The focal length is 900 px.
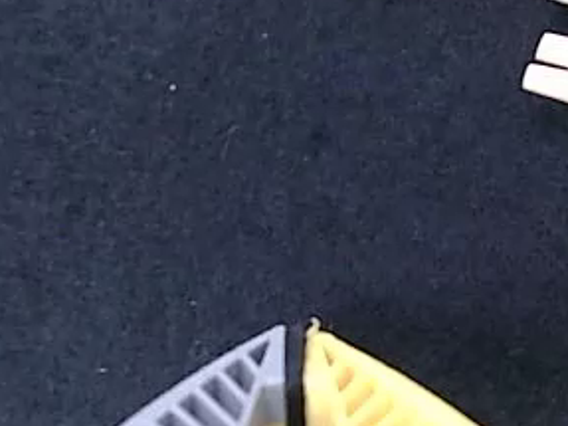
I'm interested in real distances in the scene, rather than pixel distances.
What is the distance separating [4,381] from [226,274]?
3.5 cm

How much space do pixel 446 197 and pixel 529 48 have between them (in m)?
0.026

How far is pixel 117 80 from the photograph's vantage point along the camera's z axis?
137 millimetres

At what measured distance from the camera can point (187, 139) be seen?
5.35 inches

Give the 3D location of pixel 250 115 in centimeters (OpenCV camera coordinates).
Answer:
(-0.5, -1.5, 13.6)

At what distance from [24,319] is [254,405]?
4.5cm

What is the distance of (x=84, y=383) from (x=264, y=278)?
30 millimetres

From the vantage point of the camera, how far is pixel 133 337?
13.4 cm

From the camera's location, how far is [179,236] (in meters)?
0.135

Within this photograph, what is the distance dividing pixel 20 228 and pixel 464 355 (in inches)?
2.67

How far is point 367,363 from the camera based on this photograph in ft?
0.379

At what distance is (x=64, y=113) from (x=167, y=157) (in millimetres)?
17

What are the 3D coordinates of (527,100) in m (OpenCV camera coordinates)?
(0.037, -0.017, 0.134)

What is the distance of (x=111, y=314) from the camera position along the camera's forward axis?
0.134 meters

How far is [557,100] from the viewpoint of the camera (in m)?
0.133

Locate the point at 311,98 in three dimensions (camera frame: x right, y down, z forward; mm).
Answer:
(4, -17, 136)

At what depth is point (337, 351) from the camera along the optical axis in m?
0.119

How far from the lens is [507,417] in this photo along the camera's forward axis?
13.0 centimetres
